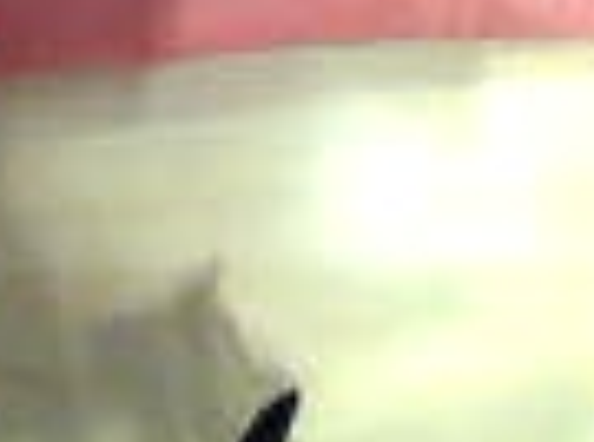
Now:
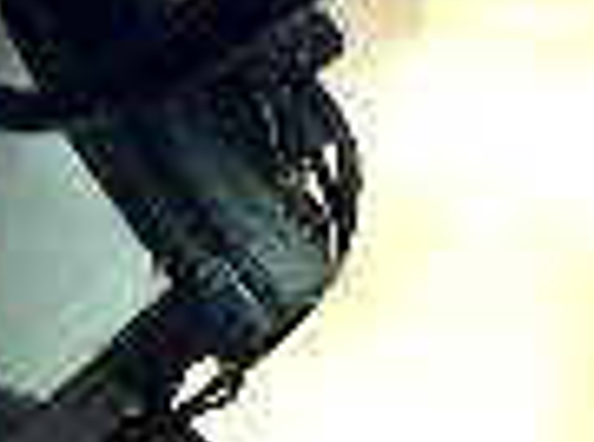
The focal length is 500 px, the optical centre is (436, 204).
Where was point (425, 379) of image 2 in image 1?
out of view
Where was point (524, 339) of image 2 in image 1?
out of view
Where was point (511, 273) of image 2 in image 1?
out of view
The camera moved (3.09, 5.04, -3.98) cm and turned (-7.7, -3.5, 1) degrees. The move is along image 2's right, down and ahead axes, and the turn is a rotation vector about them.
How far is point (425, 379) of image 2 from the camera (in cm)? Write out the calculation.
Match in image 1: out of view, so can't triangulate
Depth ≈ 17.3 cm
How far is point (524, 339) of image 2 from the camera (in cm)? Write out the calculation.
Match in image 1: out of view, so can't triangulate
Depth ≈ 18.2 cm
